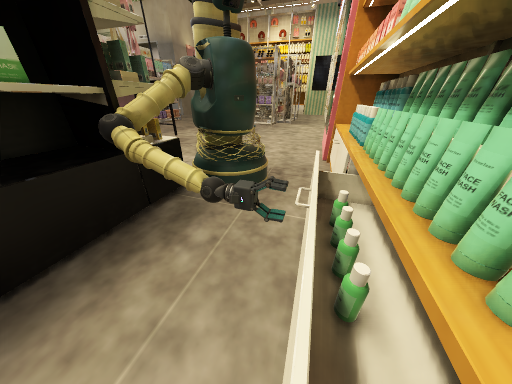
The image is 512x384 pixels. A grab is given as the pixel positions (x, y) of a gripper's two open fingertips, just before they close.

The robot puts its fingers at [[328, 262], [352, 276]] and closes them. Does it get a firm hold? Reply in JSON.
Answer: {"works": false, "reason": "finger_hits_object"}

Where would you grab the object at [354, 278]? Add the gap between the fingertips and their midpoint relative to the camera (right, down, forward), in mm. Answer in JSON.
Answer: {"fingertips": [[345, 272], [371, 287]], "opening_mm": 53, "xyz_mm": [223, 192, 394]}

